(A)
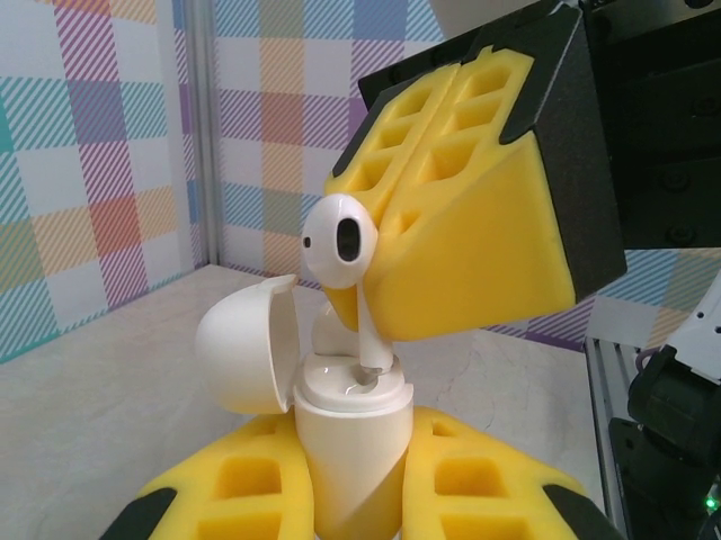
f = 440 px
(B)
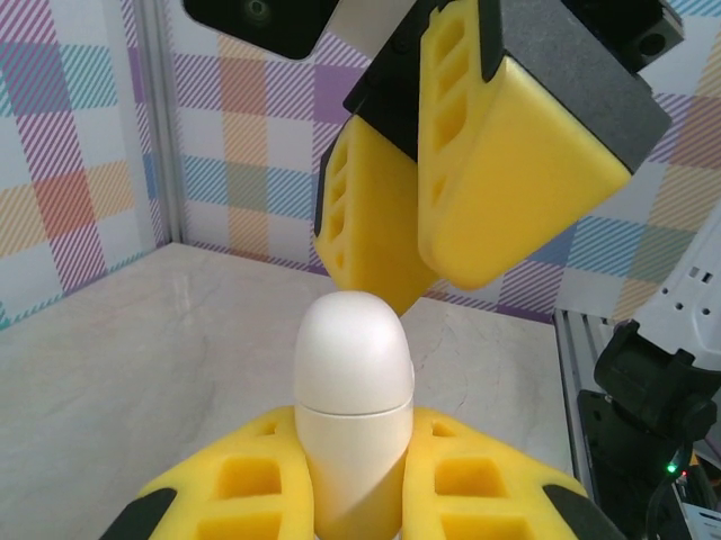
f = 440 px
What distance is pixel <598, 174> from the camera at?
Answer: about 3.0 in
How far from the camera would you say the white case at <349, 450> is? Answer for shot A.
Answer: about 2.6 in
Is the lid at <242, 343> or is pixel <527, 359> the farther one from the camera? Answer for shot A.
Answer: pixel <527, 359>
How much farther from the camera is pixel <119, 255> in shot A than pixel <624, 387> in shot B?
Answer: 14.1 in
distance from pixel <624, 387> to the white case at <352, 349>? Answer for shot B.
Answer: about 16.0 in
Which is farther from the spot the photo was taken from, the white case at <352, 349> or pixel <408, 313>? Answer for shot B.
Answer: pixel <408, 313>
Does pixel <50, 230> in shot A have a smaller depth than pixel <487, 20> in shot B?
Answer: no
